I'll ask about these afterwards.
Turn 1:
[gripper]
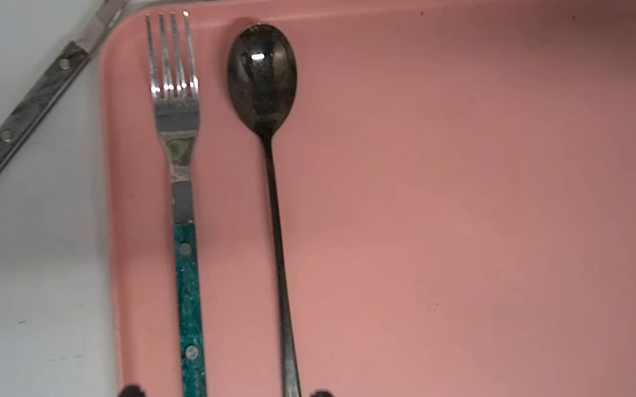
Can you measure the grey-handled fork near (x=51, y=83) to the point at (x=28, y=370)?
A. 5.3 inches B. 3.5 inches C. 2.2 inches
A

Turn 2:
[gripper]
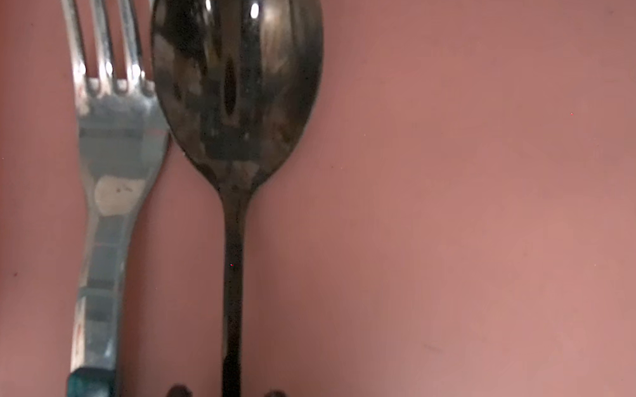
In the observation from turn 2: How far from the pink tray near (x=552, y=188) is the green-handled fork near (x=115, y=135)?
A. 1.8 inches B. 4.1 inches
B

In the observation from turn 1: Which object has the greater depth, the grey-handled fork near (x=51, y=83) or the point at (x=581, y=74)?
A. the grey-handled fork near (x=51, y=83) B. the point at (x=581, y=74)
B

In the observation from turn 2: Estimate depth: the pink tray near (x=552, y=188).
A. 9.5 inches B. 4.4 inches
B

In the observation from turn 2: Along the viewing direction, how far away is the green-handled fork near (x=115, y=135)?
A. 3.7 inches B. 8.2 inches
A

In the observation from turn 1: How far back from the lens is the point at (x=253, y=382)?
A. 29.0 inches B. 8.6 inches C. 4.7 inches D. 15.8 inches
B

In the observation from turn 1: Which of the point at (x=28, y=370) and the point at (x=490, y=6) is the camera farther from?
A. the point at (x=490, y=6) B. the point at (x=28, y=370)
A

